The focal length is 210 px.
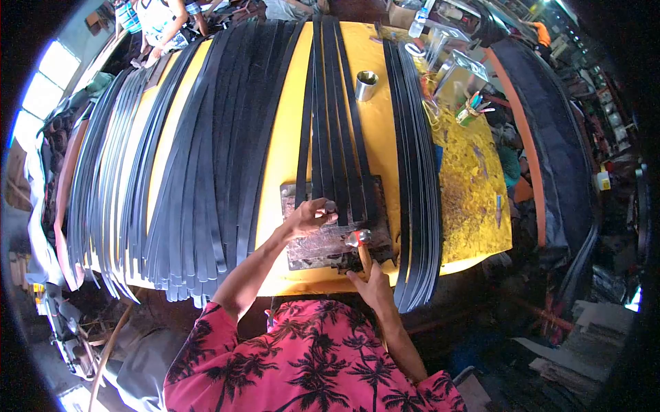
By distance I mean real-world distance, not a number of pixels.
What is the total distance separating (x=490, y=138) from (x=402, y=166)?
506 millimetres

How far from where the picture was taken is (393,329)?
15.65 inches

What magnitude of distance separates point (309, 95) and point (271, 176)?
0.333 metres

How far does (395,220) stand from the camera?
2.008 ft

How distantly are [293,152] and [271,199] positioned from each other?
6.30 inches

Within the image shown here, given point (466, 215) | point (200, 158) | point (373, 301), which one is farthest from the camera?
point (466, 215)

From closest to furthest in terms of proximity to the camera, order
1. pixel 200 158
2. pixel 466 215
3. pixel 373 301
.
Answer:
pixel 373 301
pixel 200 158
pixel 466 215

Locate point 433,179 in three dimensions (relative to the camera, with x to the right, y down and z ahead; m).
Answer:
(0.345, -0.125, 0.614)

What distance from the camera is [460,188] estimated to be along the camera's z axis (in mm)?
632

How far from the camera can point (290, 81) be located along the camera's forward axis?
0.664 metres

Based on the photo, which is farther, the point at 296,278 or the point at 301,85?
the point at 301,85

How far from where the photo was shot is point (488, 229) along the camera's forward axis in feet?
2.010

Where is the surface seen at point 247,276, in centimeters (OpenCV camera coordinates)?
(-16.0, 11.7, 39.5)

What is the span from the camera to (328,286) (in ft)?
1.993

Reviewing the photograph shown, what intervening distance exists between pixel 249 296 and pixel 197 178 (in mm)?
397

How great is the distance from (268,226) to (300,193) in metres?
0.131

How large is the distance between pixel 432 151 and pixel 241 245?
68.7cm

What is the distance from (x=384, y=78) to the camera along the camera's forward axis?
0.666 metres

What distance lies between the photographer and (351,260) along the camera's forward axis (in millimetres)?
584

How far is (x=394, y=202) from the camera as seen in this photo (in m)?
0.621

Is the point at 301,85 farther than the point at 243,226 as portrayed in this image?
Yes

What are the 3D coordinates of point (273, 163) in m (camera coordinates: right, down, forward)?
(-0.163, -0.168, 0.619)
